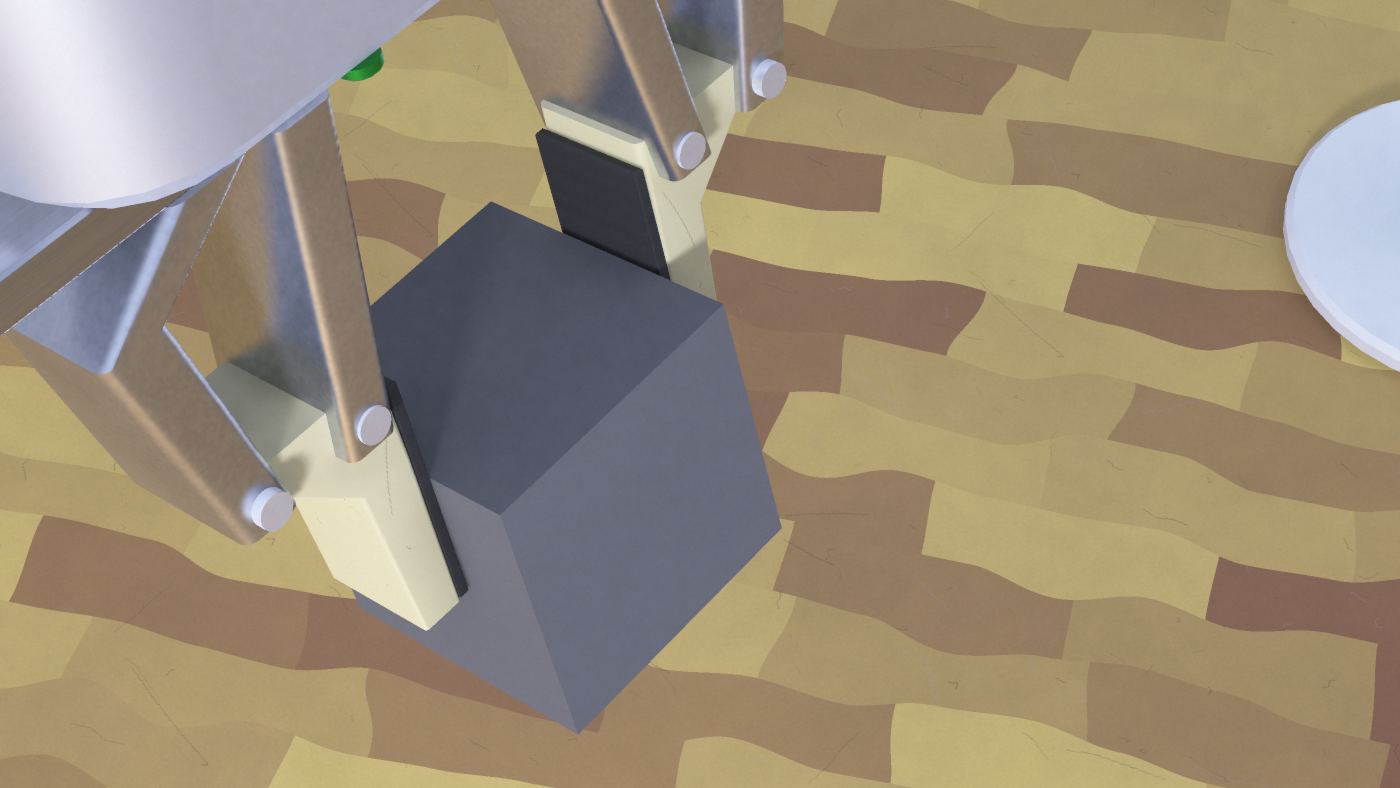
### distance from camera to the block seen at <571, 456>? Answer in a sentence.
The block seen at <571, 456> appears at a camera distance of 32.9 centimeters.

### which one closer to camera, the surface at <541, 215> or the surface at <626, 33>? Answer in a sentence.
Comparing the surface at <541, 215> with the surface at <626, 33>, the nearer to the camera is the surface at <626, 33>.

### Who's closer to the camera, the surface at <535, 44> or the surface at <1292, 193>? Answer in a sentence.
Out of the surface at <535, 44> and the surface at <1292, 193>, closest to the camera is the surface at <535, 44>.

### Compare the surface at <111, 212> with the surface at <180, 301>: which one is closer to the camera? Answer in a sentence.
In the depth comparison of the surface at <111, 212> and the surface at <180, 301>, the closer one is the surface at <111, 212>.

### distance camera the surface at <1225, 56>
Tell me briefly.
The surface at <1225, 56> is at a depth of 88.3 centimeters.

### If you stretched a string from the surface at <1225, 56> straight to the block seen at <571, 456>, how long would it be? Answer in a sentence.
The real-world distance between the surface at <1225, 56> and the block seen at <571, 456> is approximately 59.2 centimeters.

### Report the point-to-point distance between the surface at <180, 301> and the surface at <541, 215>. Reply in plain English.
Straight-line distance, the surface at <180, 301> to the surface at <541, 215>: 10.7 centimeters.

